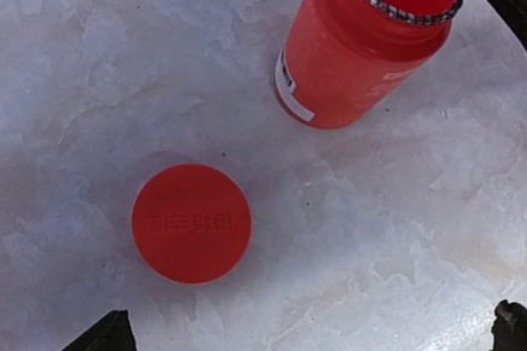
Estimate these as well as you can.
1. A point one quarter of the way from the red bottle at <381, 5> toward the red cap at <192, 218> lies on which side of the red bottle at <381, 5>, left or right?
left
2. Suppose a sheet of paper hides the photo's left half. Would most of the red bottle at <381, 5> be hidden?
no
